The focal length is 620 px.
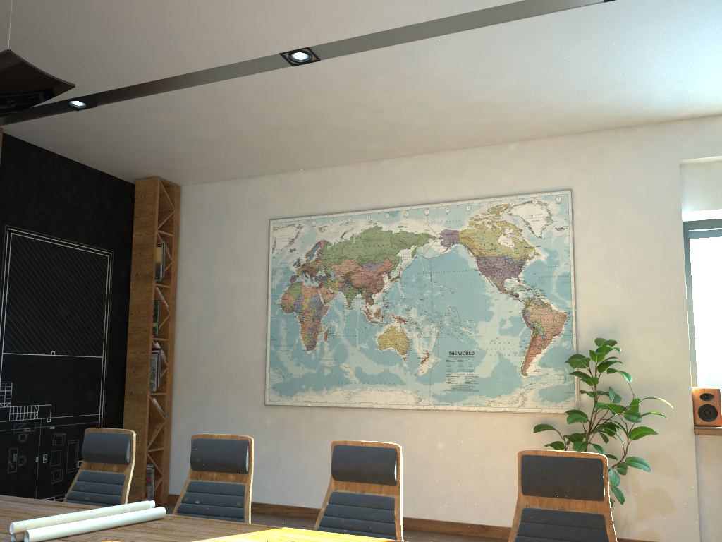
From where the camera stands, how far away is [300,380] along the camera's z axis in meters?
6.64

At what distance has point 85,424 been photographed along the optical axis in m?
6.68

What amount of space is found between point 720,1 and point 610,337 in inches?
109

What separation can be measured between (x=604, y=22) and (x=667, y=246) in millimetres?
2236

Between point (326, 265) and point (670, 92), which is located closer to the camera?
point (670, 92)

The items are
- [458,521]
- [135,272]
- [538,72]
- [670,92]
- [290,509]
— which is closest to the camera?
[538,72]

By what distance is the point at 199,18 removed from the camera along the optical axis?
399cm

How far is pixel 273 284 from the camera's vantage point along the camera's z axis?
22.7ft

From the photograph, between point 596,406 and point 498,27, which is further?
point 596,406

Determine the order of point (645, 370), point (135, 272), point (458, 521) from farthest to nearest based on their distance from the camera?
point (135, 272), point (458, 521), point (645, 370)

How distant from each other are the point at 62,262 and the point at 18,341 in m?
0.95

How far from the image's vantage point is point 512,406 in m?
5.77

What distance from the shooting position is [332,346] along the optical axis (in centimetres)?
655

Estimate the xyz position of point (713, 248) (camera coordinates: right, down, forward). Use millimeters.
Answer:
(3250, -471, 5763)

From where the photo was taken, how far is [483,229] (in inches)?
239

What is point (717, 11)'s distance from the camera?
3.87m

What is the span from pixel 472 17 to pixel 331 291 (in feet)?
10.9

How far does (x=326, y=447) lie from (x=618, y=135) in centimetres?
414

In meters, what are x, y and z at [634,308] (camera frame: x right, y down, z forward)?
(2.40, 0.07, 5.49)

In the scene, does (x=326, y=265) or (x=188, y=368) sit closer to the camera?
(x=326, y=265)

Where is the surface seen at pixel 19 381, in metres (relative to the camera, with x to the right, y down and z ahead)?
(-3.26, 0.78, 5.96)

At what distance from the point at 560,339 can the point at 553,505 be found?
3.03 metres

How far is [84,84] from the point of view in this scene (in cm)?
491
